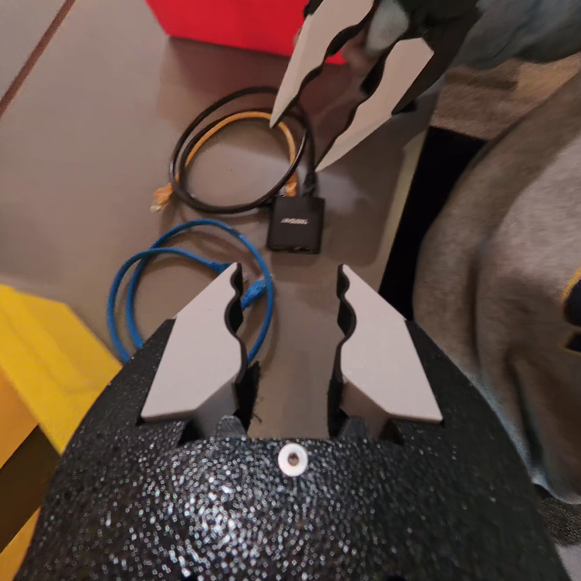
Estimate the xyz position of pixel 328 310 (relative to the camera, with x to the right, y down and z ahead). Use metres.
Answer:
(0.015, 0.008, 0.097)

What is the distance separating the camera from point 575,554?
0.147 m

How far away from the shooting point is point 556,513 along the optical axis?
0.597 m

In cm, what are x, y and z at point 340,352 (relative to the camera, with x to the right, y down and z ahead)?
(1.6, 2.0, 7.9)

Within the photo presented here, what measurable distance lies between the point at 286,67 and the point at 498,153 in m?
0.264

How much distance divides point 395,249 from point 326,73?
230 mm

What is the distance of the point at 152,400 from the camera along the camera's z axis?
6.4 cm

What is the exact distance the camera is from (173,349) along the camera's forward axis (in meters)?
0.078

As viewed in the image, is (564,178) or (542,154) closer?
(564,178)

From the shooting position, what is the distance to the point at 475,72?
104.9 cm

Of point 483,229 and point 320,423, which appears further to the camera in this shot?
point 483,229

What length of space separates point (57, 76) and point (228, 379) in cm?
56.2

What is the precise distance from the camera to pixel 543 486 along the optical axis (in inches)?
10.23

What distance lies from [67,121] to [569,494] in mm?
702

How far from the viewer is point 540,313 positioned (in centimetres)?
17.9

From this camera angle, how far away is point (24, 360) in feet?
0.546

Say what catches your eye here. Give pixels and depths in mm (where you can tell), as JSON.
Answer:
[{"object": "grey sweater", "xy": [503, 251], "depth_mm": 209}, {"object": "small black switch", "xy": [295, 228], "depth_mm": 233}, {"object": "red bin", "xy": [226, 22], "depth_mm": 292}, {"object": "black cord", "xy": [220, 207]}, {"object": "coiled blue cord", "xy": [188, 283]}, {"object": "orange cord", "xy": [290, 187]}]

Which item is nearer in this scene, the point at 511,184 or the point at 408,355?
the point at 408,355
